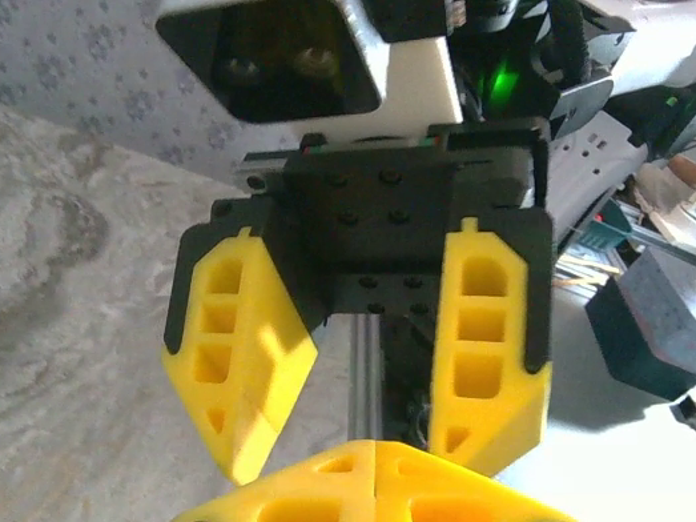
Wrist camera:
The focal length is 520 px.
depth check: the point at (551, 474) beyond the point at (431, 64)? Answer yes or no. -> yes
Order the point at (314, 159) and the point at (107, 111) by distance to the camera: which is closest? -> the point at (314, 159)
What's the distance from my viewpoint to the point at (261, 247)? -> 14.4 centimeters
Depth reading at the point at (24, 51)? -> 70.0 centimeters
